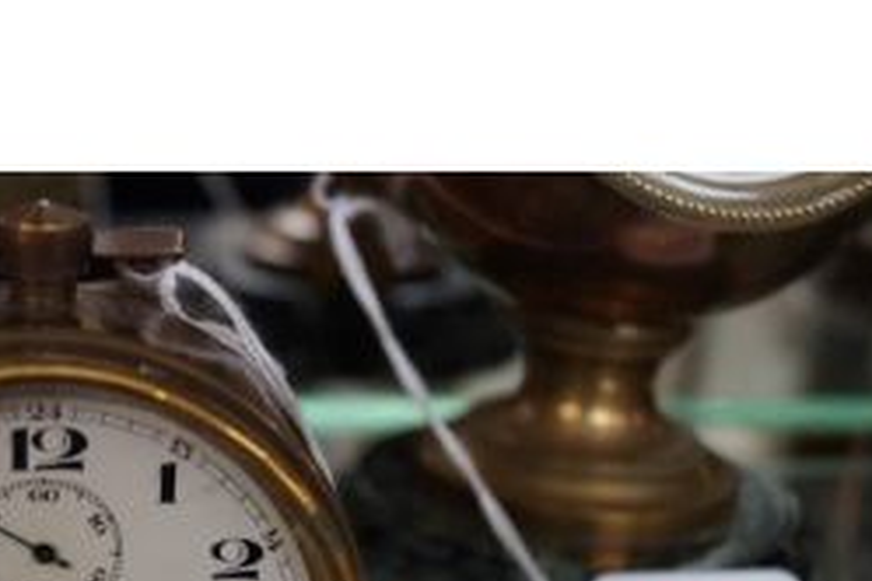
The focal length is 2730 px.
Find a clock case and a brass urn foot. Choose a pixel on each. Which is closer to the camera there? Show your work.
Clock case: at (26, 358), depth ~ 32.8 cm
Brass urn foot: at (597, 449), depth ~ 42.8 cm
Comparison: 32.8 < 42.8
Closer: clock case
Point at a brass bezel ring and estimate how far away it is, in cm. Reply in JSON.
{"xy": [747, 201], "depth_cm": 38.5}
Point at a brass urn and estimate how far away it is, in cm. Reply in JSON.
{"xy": [618, 337], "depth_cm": 42.3}
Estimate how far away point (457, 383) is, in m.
0.505
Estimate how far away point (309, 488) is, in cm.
33.4
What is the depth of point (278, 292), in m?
0.524
